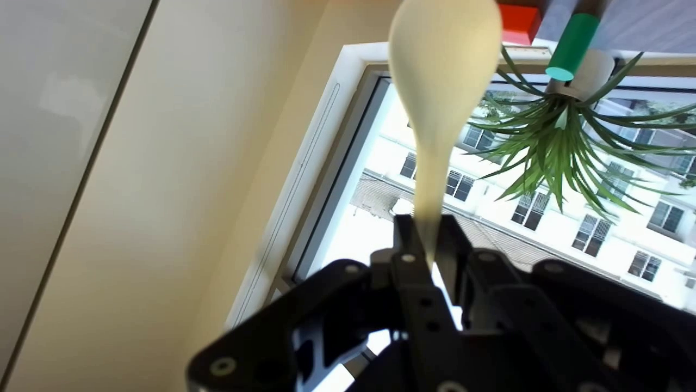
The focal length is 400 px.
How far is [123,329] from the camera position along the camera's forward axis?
165.3 centimetres

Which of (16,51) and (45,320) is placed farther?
(45,320)

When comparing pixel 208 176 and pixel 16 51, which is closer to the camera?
pixel 16 51

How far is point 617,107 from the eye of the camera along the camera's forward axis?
3.046ft

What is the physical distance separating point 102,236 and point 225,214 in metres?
0.46

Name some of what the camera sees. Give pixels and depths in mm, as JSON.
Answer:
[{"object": "spoon", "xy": [446, 49], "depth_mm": 148}]

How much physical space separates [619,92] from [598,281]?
3.110ft

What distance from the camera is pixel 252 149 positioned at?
1701 mm

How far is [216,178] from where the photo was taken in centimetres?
166.2

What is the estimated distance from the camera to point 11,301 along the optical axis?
4.702 feet

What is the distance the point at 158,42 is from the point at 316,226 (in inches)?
35.51

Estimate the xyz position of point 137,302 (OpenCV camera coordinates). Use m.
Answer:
(-0.883, 0.433, 1.649)

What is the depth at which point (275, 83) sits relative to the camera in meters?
1.68

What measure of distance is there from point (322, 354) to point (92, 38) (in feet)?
5.29

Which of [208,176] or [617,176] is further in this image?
[208,176]

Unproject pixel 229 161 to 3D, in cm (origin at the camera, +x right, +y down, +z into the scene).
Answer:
(-50.7, -15.1, 166.7)

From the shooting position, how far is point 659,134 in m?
0.70

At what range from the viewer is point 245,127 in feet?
5.46
